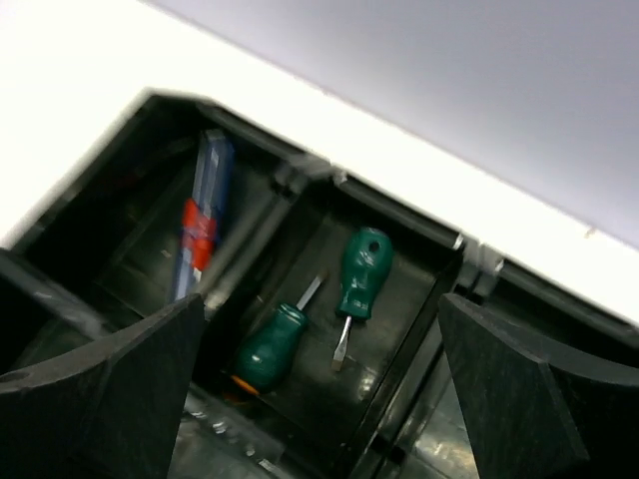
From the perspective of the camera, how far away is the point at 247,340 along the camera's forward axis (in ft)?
0.863

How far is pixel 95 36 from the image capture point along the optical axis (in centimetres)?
38.2

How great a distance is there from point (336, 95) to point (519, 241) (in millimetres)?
198

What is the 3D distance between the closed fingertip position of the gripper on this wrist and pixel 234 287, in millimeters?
83

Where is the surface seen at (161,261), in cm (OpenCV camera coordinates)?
(-12.6, 1.5, 30.2)

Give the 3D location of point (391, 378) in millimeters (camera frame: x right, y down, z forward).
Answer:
(41, 83, 238)

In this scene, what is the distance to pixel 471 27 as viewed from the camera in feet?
0.751

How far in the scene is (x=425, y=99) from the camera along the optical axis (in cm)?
29.6

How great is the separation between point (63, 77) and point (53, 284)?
25.1cm

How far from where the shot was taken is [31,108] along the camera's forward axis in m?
0.354

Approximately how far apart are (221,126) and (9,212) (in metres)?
0.194

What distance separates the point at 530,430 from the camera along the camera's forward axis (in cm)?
8.4

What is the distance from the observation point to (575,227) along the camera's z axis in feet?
1.007

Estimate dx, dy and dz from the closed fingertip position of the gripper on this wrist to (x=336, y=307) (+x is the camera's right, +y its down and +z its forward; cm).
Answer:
(1.1, 2.1, 12.0)

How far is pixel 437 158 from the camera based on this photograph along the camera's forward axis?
1.083 ft

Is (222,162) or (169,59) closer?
(222,162)

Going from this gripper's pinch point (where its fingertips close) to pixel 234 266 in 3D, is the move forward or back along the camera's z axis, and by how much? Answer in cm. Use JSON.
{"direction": "forward", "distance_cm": 7.1}

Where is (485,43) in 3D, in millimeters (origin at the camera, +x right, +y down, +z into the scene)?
(96, -119, 232)

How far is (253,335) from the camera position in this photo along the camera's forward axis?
0.263 m

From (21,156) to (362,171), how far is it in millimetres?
296

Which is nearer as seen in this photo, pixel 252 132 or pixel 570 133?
pixel 570 133

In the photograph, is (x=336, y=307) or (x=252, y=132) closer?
(x=336, y=307)

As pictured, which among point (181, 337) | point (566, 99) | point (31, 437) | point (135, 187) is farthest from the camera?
point (135, 187)

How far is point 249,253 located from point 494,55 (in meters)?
0.189

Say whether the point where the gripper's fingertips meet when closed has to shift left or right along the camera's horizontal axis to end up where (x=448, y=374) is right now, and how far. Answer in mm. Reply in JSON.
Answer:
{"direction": "right", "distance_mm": 65}

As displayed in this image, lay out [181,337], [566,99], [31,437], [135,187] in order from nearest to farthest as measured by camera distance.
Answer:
1. [31,437]
2. [181,337]
3. [566,99]
4. [135,187]

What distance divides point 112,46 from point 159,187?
18.1 cm
